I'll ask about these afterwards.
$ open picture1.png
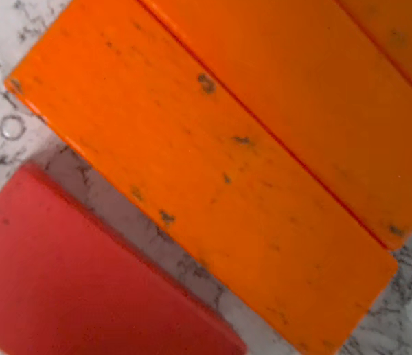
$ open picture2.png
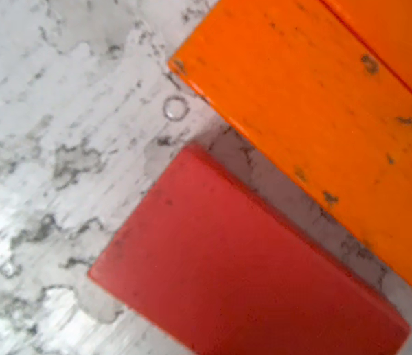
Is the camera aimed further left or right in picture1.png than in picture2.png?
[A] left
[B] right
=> B
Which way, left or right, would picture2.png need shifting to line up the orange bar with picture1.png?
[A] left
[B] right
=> A
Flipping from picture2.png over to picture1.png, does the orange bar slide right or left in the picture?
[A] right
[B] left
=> B
